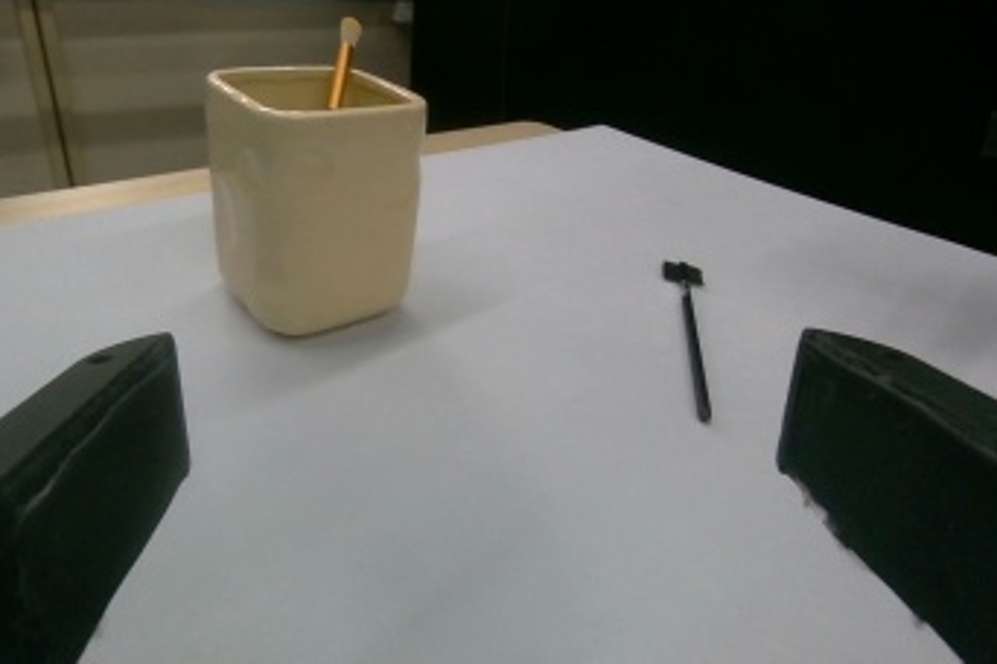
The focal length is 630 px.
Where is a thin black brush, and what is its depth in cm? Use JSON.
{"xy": [689, 339], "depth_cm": 33.9}
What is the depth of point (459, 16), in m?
1.417
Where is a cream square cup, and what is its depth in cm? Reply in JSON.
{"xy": [313, 196], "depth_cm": 26.4}
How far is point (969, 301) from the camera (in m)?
0.412
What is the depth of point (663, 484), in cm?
24.9
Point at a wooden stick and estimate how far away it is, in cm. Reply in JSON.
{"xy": [342, 56], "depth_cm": 32.0}
